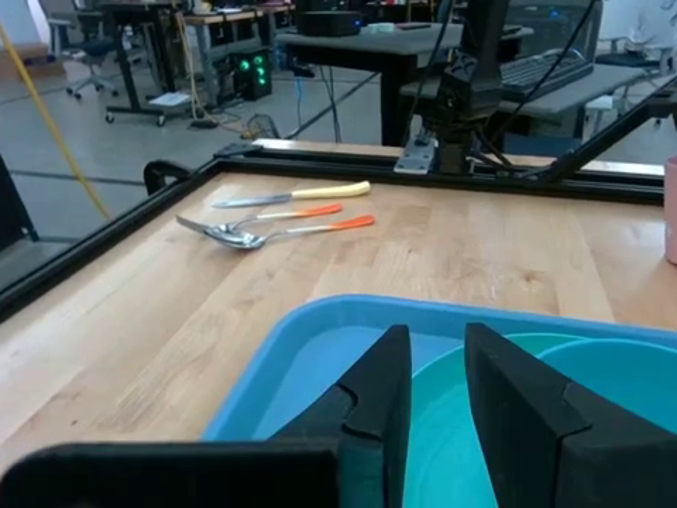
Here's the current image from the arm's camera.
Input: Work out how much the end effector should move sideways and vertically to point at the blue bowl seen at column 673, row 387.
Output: 14.5 cm right, 9.6 cm down
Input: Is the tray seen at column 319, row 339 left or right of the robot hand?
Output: Left
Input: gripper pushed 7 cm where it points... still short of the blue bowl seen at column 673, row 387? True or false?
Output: True
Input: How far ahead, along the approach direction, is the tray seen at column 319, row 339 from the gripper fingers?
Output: Around 23.5 cm
